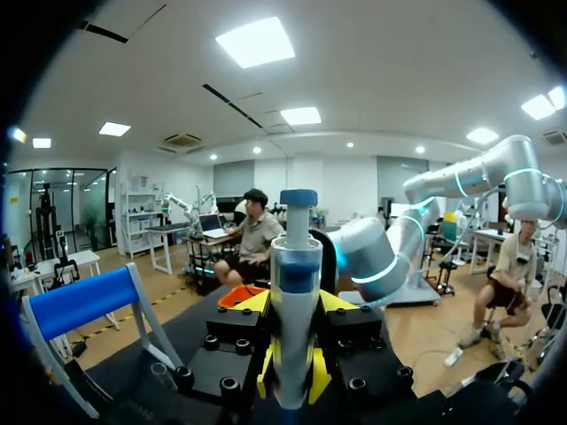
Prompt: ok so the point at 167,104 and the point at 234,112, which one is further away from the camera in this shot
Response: The point at 234,112.

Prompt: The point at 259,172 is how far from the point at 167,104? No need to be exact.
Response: 3.8 m.

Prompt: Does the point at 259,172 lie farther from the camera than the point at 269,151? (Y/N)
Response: Y.

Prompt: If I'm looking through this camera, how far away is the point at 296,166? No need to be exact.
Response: 5.2 m.

